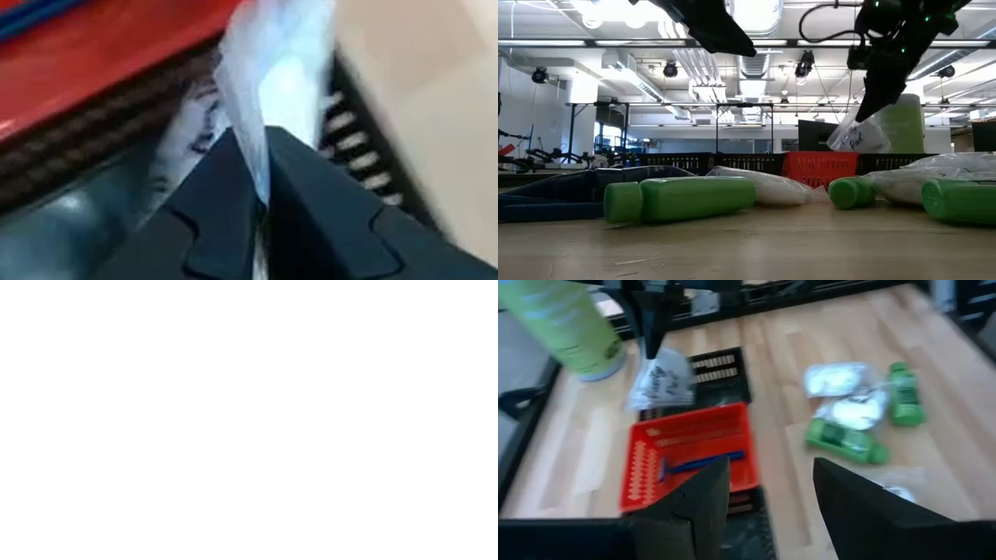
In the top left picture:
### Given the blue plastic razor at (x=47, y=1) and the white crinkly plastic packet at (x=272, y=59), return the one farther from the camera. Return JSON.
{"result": "blue plastic razor"}

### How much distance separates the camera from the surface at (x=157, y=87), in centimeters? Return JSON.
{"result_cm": 19.1}

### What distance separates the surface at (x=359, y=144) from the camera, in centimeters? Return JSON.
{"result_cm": 19.5}

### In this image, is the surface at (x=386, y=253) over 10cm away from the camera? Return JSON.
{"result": false}

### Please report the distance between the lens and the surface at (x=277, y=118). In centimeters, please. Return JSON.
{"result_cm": 11.7}

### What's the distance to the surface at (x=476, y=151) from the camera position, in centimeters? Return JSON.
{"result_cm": 23.9}

